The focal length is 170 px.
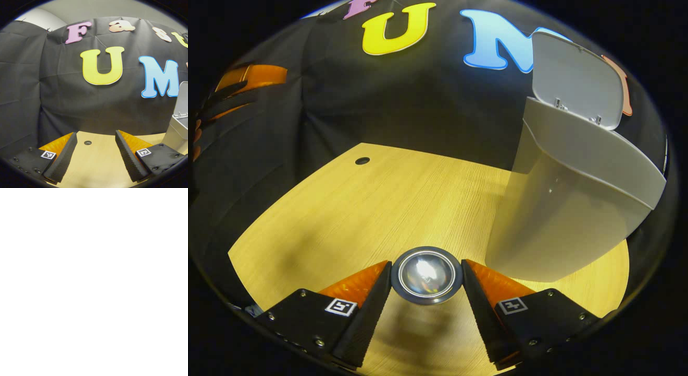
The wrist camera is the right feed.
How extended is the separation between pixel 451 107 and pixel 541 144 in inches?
15.13

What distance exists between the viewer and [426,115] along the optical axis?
473 mm

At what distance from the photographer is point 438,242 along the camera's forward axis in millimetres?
296

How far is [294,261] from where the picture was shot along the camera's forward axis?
0.215 metres

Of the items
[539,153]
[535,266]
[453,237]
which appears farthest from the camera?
[453,237]

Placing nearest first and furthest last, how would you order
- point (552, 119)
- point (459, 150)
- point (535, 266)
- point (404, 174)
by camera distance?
point (552, 119), point (535, 266), point (404, 174), point (459, 150)

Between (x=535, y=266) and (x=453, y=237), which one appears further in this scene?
(x=453, y=237)

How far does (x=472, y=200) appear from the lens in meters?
0.390

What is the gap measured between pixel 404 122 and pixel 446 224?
0.401 m

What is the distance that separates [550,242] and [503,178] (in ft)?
1.075

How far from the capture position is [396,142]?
0.591 meters

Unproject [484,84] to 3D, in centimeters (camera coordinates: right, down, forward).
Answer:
(13.0, -31.0, 35.0)

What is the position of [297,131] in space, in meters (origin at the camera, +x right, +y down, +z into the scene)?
(-0.647, -0.310, 0.525)

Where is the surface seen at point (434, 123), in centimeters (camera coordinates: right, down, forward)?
(-0.6, -23.0, 48.3)

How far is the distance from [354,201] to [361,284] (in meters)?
0.326

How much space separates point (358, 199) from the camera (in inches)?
14.93

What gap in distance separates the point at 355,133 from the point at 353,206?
408 mm

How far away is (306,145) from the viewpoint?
1.909ft

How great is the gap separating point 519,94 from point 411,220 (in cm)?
44.9

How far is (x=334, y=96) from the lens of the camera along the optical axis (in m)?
0.464

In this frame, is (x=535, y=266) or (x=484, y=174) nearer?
(x=535, y=266)

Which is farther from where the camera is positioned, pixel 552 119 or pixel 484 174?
pixel 484 174

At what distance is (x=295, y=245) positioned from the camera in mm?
246
